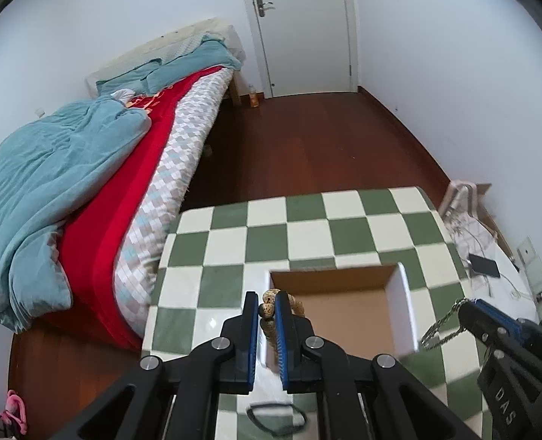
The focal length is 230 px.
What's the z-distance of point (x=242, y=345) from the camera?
Point (x=242, y=345) sits about 7.6 cm away.
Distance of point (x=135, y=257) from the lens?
Approximately 40.5 cm.
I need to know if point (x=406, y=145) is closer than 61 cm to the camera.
No.
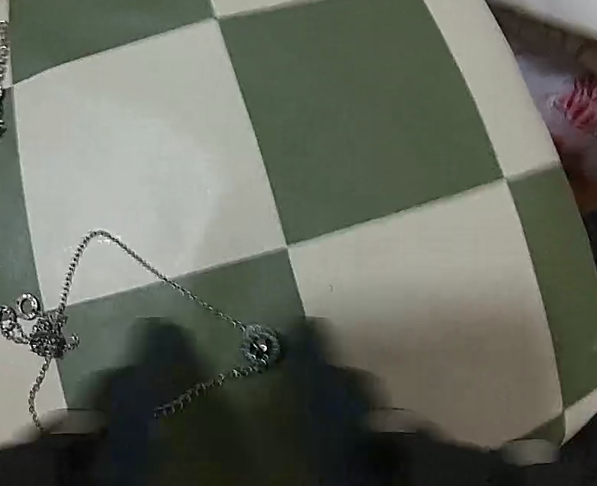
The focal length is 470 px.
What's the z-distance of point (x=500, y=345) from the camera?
Point (x=500, y=345) sits about 13.4 cm away.
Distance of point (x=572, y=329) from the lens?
Approximately 13.7 cm.
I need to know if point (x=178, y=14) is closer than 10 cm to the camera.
No.
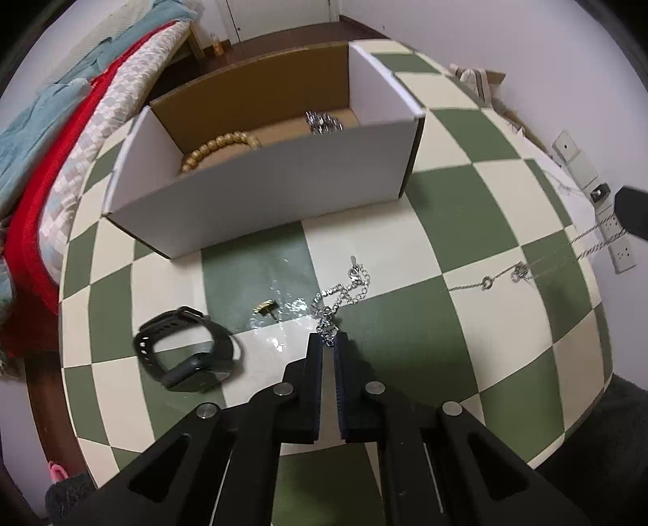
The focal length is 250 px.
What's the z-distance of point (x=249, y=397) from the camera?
Point (x=249, y=397) sits about 12.8 cm away.
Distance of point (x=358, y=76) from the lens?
Approximately 14.3 cm.
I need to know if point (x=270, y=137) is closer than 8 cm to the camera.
No.
